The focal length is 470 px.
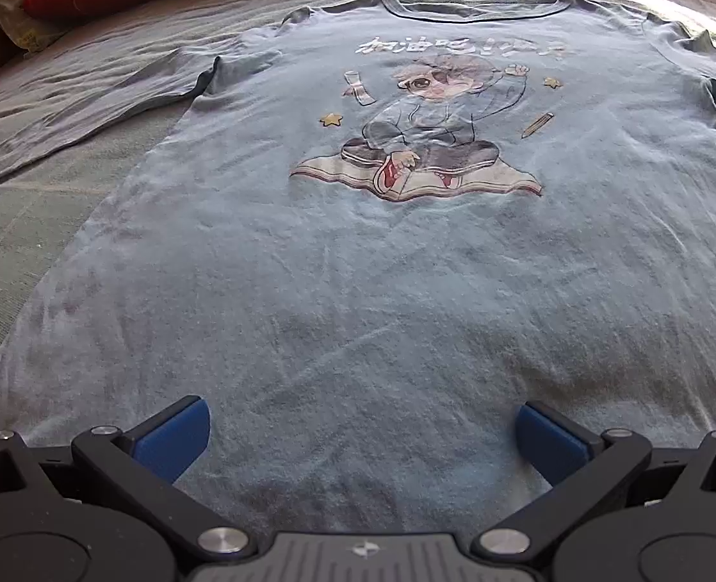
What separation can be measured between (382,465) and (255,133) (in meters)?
0.22

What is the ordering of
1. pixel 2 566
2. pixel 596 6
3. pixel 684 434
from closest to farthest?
1. pixel 2 566
2. pixel 684 434
3. pixel 596 6

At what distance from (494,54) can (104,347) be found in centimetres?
30.6

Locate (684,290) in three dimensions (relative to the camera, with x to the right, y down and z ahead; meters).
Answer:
(0.129, 0.000, 0.157)

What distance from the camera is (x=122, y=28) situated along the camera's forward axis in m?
0.67

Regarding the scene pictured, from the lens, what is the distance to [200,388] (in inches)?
6.90

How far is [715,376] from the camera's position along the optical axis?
136 mm

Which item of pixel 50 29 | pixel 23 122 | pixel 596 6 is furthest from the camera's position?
pixel 50 29

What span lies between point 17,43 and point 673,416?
4.588ft

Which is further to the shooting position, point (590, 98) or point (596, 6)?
point (596, 6)

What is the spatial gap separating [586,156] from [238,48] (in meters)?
0.34

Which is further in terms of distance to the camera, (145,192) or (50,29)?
(50,29)

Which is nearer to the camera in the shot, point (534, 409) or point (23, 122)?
point (534, 409)

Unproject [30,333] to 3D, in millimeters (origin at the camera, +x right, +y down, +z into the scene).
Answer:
(-174, 22, 209)

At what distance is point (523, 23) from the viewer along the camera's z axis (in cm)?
34.2

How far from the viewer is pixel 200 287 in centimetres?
20.6

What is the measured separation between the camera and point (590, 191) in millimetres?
197

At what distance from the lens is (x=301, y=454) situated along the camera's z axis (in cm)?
15.2

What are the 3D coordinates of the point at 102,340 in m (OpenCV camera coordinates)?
(-0.119, 0.023, 0.199)

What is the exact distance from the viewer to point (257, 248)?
0.707 feet

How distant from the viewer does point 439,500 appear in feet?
0.44

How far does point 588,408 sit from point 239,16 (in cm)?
59.6

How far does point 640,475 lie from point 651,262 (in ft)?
0.40
